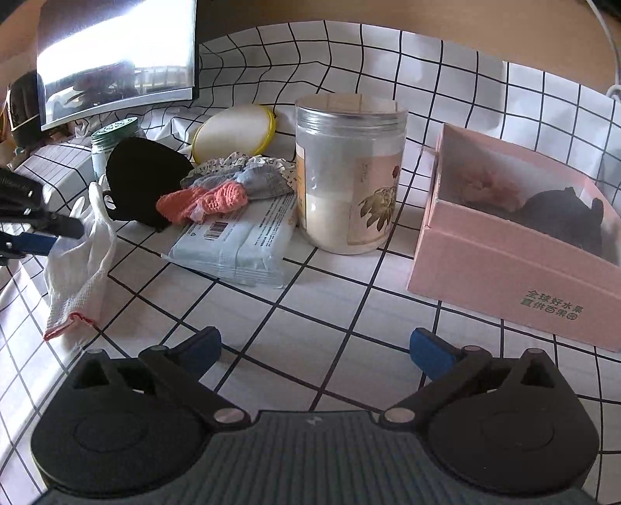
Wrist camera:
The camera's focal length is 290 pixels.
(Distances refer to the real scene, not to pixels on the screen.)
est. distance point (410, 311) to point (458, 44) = 31.8 cm.
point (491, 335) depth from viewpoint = 15.4 cm.
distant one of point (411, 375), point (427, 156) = Point (427, 156).
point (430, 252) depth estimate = 15.6 cm.
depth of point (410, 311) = 17.1 cm.
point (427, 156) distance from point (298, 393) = 29.6 cm.
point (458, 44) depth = 23.8 cm.
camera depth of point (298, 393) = 13.3 cm.
